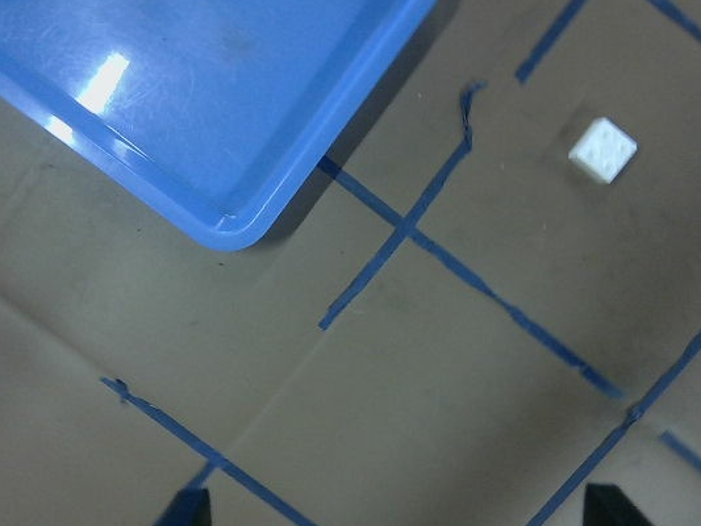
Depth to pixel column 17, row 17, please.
~0.449 m.
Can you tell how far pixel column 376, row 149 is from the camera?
~0.459 m.
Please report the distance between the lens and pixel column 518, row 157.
~0.459 m.
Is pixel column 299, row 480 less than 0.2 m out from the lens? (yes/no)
No.
